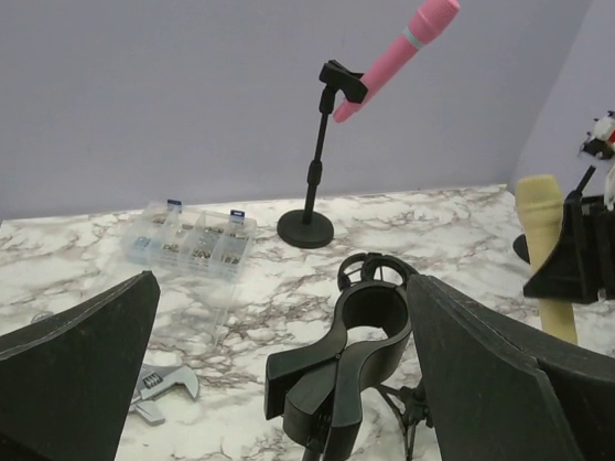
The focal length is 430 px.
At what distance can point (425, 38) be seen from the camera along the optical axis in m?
0.576

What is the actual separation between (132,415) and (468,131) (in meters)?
0.878

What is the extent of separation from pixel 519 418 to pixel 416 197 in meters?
0.958

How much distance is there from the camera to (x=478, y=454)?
9.1cm

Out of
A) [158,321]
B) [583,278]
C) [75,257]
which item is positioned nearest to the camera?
[583,278]

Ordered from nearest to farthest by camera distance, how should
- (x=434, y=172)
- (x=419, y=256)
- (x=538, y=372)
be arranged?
(x=538, y=372), (x=419, y=256), (x=434, y=172)

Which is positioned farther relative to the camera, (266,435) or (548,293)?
(266,435)

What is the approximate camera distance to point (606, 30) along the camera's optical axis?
871mm

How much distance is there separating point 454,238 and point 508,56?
0.399 metres

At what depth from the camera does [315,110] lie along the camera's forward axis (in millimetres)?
834

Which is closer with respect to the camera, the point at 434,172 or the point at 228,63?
the point at 228,63

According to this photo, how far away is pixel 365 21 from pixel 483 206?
50.9 centimetres

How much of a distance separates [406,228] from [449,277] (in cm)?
15.0

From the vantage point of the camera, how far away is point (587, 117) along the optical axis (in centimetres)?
92.3

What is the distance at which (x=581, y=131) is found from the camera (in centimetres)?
94.0

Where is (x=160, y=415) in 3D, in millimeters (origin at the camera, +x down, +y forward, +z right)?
(214, 495, -171)

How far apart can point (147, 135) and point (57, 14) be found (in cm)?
21.6

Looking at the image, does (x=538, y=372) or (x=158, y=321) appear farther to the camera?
(x=158, y=321)

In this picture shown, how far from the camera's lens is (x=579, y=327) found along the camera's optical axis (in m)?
0.723

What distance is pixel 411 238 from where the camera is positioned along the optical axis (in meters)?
0.868

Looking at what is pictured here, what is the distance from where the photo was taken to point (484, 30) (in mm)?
847

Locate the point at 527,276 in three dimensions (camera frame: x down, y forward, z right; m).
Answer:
(0.087, 0.817, 0.417)

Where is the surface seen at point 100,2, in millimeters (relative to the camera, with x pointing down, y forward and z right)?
(-329, 617, -299)
